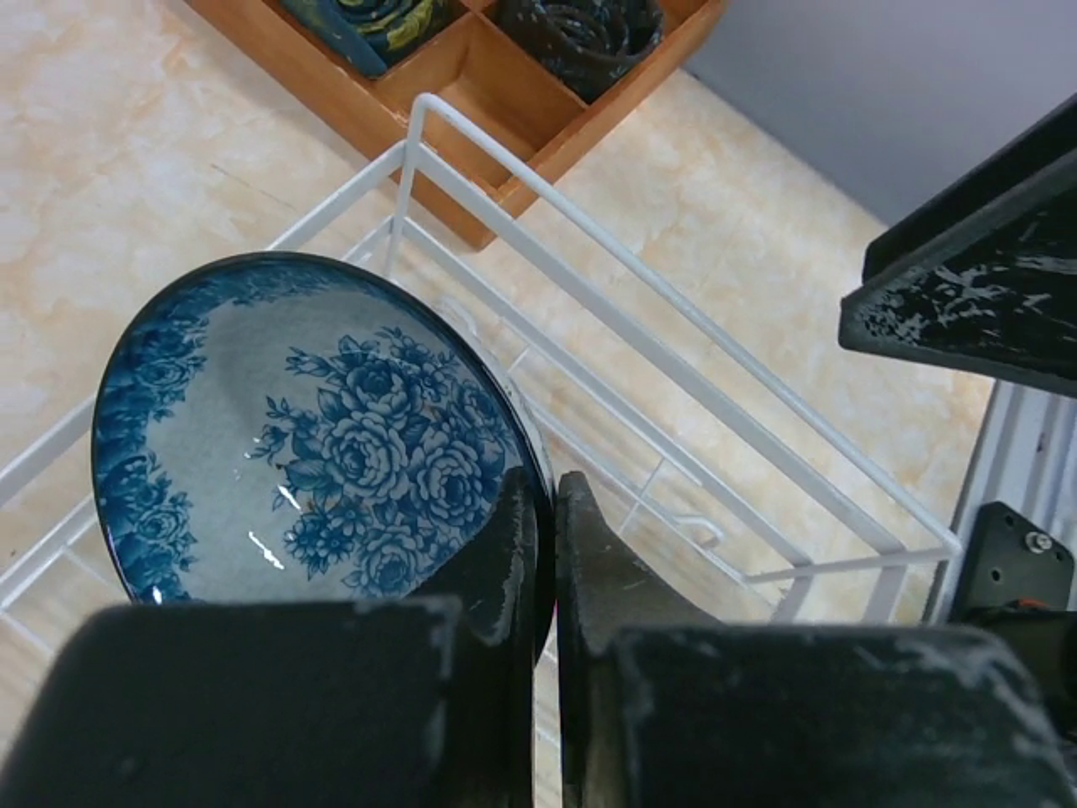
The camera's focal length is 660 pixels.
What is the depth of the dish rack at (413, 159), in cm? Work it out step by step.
Real size ≈ 26.5 cm
Edges: (357, 175), (897, 602)
Apparent size = sqrt((897 - 357)^2 + (602 - 175)^2) = 688 px
Depth = focal length * real size / apparent size = 660 * 26.5 / 688 = 25.4 cm
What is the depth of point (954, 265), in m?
0.130
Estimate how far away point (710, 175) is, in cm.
44.4
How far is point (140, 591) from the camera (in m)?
0.161
